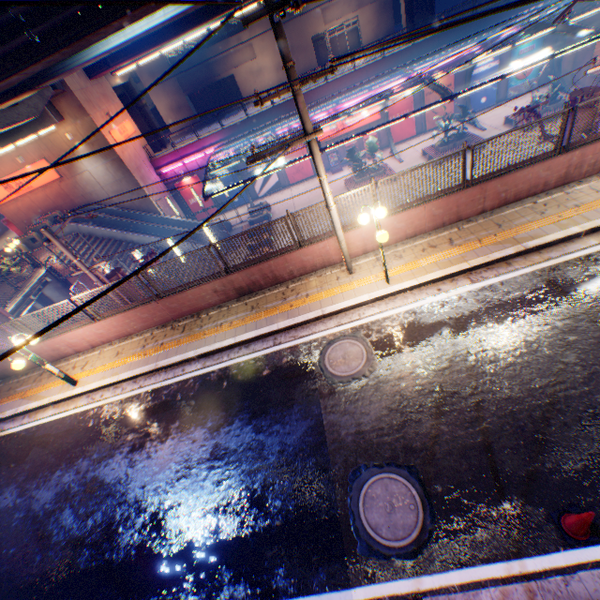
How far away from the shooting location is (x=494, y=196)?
28.9 feet

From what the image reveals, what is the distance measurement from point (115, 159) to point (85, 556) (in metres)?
26.5

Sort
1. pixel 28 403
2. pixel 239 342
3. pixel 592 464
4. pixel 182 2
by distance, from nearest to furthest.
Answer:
pixel 182 2
pixel 592 464
pixel 239 342
pixel 28 403

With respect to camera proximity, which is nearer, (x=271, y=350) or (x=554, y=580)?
(x=554, y=580)

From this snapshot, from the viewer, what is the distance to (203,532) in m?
5.86

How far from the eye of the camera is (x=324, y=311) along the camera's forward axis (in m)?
8.59

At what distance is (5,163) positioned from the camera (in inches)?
925

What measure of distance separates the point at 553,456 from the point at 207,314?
940 cm

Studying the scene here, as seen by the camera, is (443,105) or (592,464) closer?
(592,464)

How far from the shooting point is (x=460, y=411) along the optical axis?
580cm

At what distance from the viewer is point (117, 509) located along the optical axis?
22.2ft

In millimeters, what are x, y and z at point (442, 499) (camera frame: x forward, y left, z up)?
(4977, -2372, -3305)

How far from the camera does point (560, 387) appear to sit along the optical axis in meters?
5.52

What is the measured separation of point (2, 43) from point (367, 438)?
16.1m

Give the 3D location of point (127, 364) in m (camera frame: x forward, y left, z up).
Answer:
(10.00, 5.77, -2.14)

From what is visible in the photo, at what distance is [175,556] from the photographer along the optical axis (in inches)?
225

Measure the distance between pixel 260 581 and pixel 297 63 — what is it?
51.6 m

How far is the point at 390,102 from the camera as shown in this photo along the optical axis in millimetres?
27000

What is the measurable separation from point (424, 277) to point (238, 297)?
5955 mm

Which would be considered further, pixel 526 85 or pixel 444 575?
pixel 526 85

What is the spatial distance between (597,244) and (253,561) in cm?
1027

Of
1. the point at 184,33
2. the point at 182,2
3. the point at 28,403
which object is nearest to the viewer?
the point at 182,2

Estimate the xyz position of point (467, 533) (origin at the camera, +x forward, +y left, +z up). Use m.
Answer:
(4.59, -2.56, -3.58)
